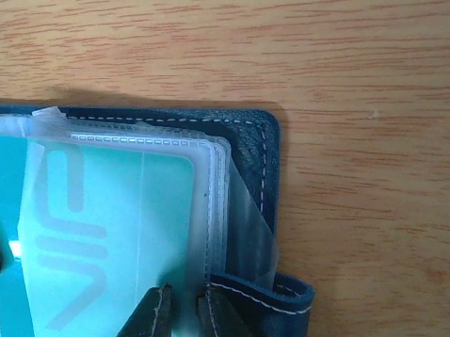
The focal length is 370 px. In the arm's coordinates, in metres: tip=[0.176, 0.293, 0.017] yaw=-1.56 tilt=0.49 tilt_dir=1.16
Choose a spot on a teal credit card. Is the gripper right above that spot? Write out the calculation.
Teal credit card: at (101, 235)
Where the gripper would land: (186, 306)
Error right in the image ≈ -0.024 m
Error up in the image ≈ 0.016 m
Image right, in the arm's axes = (cos(yaw), sin(yaw)) = (cos(-1.56), sin(-1.56)) = (0.011, -1.000)
Image up, in the arm's axes = (-sin(yaw), cos(yaw)) = (1.000, 0.011)
Move = error right × image right + error up × image up = -0.024 × (0.011, -1.000) + 0.016 × (1.000, 0.011) = (0.016, 0.024) m
Target = tip + move = (0.176, 0.293) + (0.016, 0.024) = (0.192, 0.317) m
Length of the move = √(0.016² + 0.024²) = 0.029 m
Lined up (within 0.02 m)? 0.029 ≥ 0.02, so no
